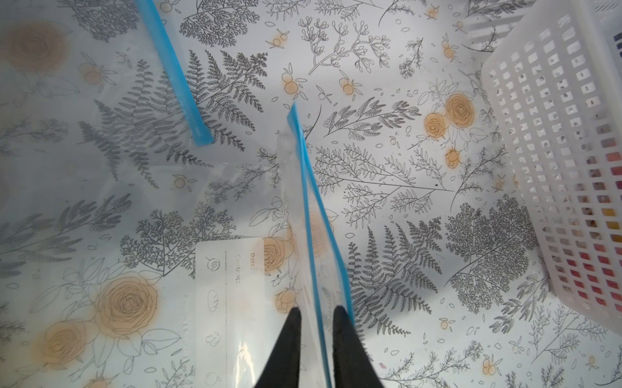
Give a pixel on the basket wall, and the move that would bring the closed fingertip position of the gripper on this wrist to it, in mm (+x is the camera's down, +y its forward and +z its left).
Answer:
[555, 151], offset (-87, 106, -223)

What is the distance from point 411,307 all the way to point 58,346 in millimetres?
274

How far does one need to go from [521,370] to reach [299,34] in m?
0.398

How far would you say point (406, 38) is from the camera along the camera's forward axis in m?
0.241

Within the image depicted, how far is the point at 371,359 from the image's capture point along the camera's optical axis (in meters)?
0.195

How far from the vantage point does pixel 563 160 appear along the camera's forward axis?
0.197m

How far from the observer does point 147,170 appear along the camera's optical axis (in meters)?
0.171

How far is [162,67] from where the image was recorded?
0.181 metres

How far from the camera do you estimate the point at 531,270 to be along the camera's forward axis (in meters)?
0.248

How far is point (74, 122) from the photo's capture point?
0.163 meters

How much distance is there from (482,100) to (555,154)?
9.2 centimetres

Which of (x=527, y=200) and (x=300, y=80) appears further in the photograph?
(x=527, y=200)

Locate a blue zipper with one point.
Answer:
(308, 201)

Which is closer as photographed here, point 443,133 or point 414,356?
point 414,356

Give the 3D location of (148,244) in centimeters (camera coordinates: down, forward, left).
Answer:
(3.7, 16.6, 12.6)

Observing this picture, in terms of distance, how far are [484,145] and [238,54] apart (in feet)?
0.910

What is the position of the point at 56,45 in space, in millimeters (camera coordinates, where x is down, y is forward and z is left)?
(-104, 165, 195)

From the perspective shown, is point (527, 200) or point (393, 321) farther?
point (527, 200)

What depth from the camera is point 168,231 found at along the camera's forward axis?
0.170 meters
